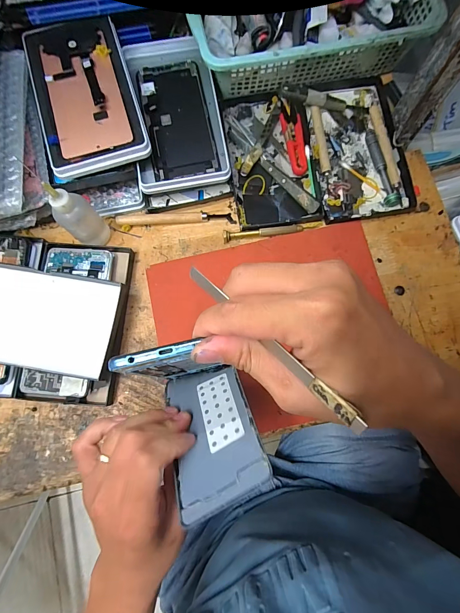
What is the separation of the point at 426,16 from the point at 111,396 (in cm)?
53.5

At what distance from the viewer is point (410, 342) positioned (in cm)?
17.0

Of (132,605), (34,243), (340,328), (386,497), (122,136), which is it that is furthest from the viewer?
(386,497)

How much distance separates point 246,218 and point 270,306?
0.773ft

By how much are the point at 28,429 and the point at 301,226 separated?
0.37m

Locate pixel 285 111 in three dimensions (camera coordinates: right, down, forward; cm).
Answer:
(6.9, -24.0, 38.7)

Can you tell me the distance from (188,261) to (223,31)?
276 millimetres

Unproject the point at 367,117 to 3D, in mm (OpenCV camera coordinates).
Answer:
(169, -231, 385)

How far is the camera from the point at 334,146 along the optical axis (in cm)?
38.1

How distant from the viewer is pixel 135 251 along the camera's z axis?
1.207 ft

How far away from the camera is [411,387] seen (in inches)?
6.18

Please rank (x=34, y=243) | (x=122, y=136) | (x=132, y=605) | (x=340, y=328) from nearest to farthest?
1. (x=340, y=328)
2. (x=132, y=605)
3. (x=122, y=136)
4. (x=34, y=243)

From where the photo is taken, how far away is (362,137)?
38.3 centimetres

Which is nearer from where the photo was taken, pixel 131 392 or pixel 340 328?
pixel 340 328

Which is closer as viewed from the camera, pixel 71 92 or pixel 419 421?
pixel 419 421

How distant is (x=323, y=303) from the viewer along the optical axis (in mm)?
139

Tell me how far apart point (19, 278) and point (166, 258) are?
25.9 centimetres

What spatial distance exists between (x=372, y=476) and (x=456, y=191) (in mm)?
422

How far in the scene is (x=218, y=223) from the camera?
37.3 cm

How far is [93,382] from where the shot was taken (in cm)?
32.8

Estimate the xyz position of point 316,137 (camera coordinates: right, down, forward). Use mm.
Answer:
(104, -201, 375)

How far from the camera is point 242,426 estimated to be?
0.763ft
